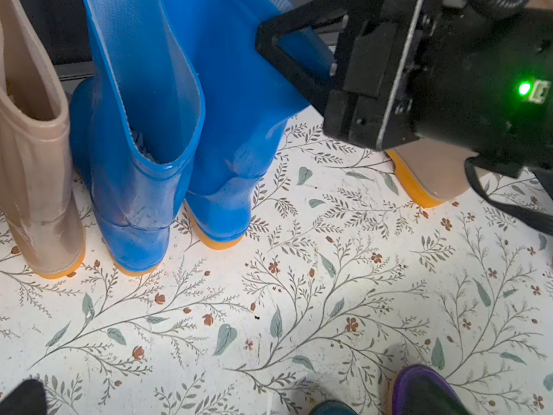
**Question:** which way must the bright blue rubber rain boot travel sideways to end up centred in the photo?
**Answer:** right

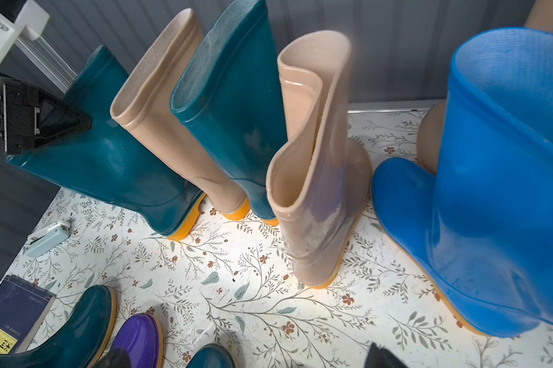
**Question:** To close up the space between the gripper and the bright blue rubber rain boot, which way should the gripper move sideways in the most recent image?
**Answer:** right

